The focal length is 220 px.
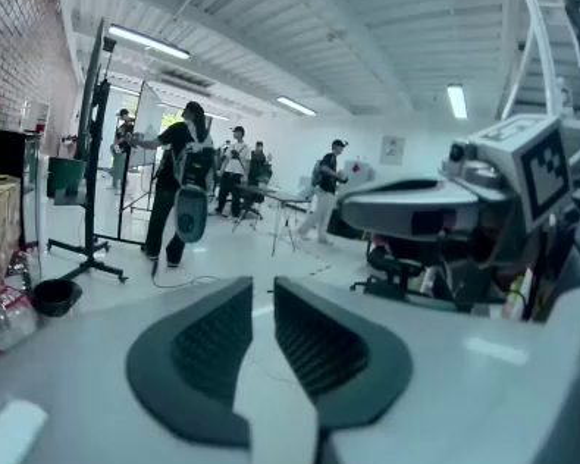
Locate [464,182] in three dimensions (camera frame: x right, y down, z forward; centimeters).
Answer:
(14.5, -3.2, 15.8)

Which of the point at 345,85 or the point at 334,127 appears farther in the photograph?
the point at 334,127

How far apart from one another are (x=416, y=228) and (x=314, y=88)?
411.3cm

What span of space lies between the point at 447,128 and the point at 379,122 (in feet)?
4.425

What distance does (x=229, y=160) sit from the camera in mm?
3573

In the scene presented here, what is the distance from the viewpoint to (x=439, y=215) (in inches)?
5.57

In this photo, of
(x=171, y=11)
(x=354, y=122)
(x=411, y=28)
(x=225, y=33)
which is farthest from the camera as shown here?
(x=354, y=122)

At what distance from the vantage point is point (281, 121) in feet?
15.829

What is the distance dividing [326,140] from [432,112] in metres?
2.308

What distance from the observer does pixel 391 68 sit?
8.303ft

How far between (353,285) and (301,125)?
397.2 cm

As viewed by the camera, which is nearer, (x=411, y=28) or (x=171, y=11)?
(x=171, y=11)

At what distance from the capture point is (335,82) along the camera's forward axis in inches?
133.46

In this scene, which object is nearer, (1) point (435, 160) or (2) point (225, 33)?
(2) point (225, 33)

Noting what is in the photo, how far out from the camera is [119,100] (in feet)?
10.029

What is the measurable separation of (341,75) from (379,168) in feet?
6.578

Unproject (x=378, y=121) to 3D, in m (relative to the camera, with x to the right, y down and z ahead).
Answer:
(1.928, -2.226, 4.128)

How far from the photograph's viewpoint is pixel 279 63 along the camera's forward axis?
2.675 m

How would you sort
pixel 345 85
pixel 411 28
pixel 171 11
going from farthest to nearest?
pixel 345 85 → pixel 411 28 → pixel 171 11

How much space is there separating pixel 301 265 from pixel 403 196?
8.523 feet

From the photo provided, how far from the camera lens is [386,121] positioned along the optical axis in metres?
4.038

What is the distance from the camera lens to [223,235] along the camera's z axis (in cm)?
302.4

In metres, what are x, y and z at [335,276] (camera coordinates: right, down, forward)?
(0.515, 0.515, 2.575)
